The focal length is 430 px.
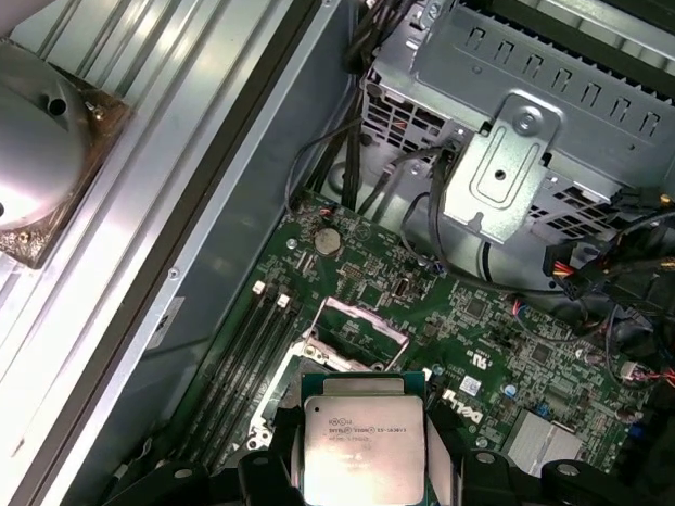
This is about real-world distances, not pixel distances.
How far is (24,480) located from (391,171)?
292 millimetres

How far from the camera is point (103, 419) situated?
17.6 centimetres

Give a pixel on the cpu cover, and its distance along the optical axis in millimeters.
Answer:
(360, 320), 325 millimeters

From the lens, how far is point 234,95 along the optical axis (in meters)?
0.367

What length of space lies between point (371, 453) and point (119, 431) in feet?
0.571

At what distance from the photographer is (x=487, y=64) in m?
0.256

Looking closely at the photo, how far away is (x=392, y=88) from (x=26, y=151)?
0.263 m

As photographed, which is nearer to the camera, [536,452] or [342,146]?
[536,452]

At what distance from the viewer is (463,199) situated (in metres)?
0.249

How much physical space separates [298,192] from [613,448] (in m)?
0.302

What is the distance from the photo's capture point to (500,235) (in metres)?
0.247

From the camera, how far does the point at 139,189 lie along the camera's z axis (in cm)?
36.3

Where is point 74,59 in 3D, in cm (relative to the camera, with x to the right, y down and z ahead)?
(-23.2, -17.1, 37.6)

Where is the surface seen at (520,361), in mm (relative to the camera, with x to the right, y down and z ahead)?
(137, 81, 319)

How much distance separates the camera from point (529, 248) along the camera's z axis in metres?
0.340

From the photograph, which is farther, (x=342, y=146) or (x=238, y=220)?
(x=342, y=146)

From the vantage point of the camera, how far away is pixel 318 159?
0.349 meters

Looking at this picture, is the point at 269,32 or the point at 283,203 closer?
the point at 283,203
